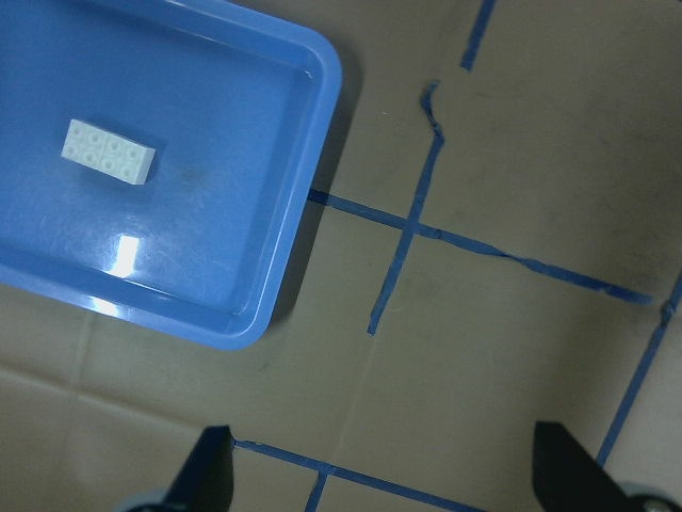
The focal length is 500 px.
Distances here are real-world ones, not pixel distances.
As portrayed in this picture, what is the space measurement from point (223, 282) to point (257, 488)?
200 millimetres

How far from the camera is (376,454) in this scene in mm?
457

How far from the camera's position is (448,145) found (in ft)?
1.34

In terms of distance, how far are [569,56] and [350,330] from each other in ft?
0.94

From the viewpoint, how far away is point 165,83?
0.41 meters

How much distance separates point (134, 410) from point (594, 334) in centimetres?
41.9

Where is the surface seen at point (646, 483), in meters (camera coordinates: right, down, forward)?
(0.279, 0.209, 0.453)

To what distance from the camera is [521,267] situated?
42.3cm

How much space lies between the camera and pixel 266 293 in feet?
1.33

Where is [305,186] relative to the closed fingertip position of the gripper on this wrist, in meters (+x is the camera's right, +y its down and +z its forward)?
(-0.041, -0.112, 0.225)

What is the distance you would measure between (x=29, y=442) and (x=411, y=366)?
370mm

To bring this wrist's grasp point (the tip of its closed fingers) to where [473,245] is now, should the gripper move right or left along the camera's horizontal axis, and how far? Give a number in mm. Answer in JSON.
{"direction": "right", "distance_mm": 99}

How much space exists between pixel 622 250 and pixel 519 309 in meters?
0.10

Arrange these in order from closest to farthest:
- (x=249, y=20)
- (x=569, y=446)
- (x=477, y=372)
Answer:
(x=569, y=446) → (x=249, y=20) → (x=477, y=372)

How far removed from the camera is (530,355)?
436 millimetres

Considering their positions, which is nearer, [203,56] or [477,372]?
[203,56]

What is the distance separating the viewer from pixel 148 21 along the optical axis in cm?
40.0

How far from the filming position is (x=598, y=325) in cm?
42.9

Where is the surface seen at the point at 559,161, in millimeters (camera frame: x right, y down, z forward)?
(178, -78, 407)

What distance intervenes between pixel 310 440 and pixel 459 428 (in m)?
0.14

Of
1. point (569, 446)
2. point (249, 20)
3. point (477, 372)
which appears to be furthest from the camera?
point (477, 372)

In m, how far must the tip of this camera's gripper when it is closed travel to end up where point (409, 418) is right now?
0.31

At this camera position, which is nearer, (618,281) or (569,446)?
(569,446)

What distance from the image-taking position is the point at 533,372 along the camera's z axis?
43.8cm

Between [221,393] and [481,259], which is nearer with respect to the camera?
[481,259]

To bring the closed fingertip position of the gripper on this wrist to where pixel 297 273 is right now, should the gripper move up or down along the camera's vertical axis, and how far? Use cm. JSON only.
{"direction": "up", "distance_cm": 4.2}

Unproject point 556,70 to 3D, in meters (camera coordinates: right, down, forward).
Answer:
(0.171, -0.148, 0.396)
